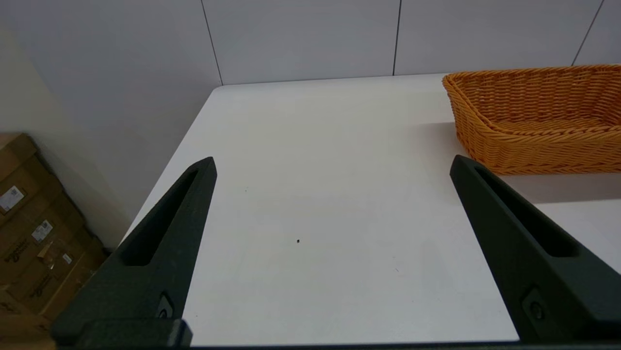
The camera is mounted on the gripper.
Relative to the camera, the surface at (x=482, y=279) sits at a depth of 32 cm.
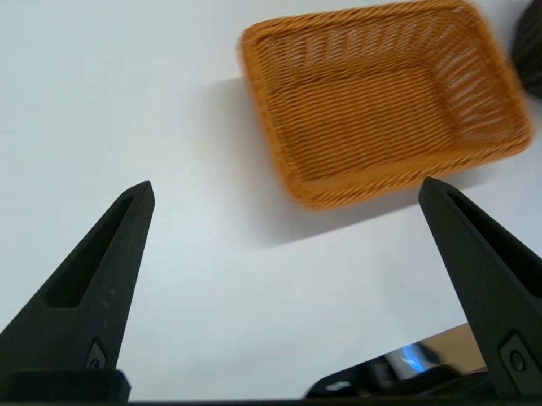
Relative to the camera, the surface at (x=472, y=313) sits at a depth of 10 cm.
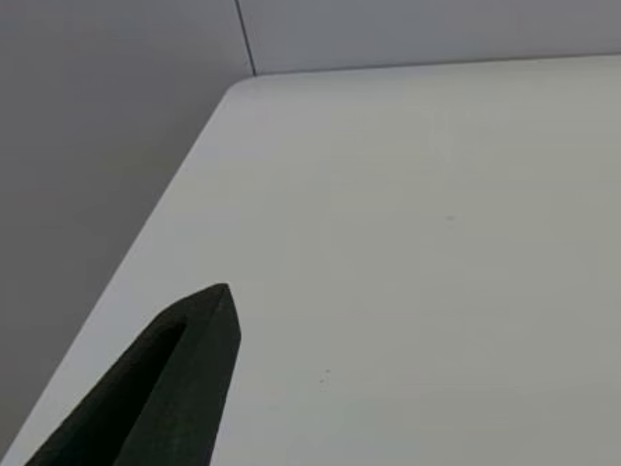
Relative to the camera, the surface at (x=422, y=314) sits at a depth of 47 cm.
